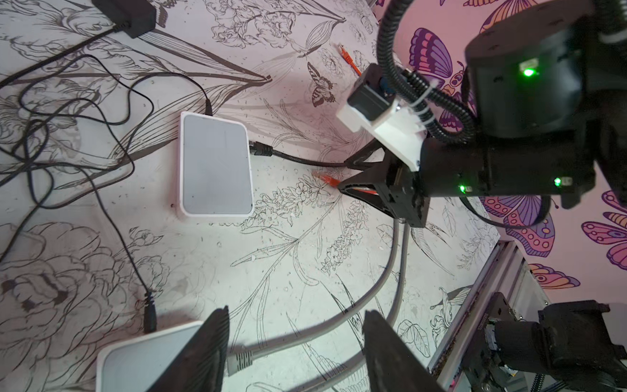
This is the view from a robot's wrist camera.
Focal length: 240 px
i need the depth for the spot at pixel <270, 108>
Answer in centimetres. 32.8
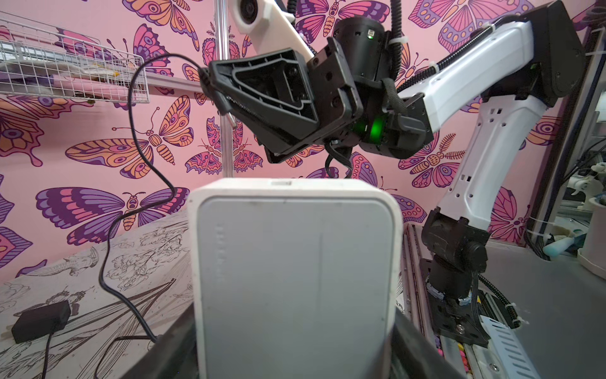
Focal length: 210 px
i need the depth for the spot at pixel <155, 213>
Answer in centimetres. 68.3
